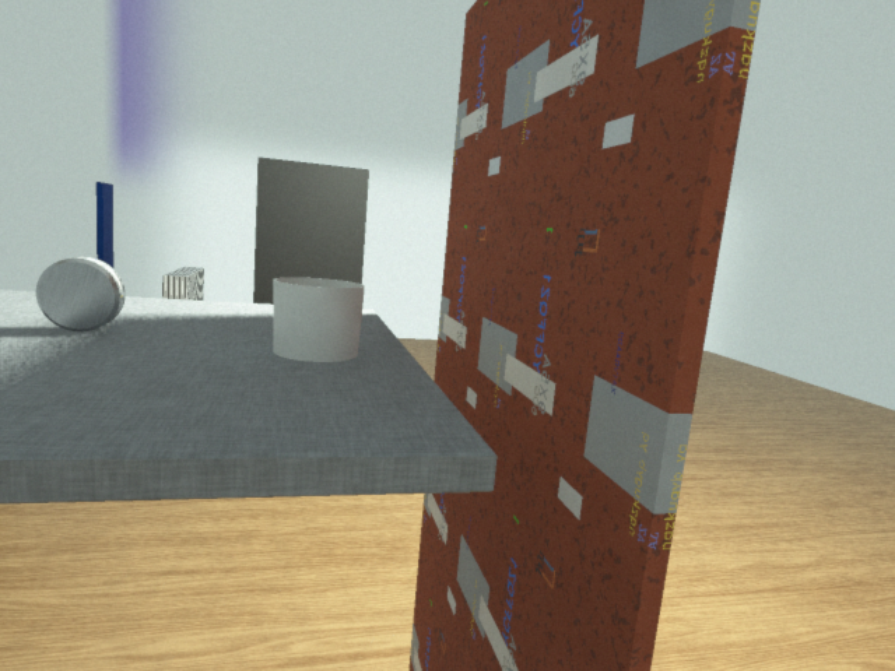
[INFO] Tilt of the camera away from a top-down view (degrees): 80
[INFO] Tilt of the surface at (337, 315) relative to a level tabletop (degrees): 88
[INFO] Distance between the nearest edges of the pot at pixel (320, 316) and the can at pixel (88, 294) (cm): 18.5
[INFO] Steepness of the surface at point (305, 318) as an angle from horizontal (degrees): 88
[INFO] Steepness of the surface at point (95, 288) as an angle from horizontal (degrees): 90
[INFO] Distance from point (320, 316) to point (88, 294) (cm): 28.1
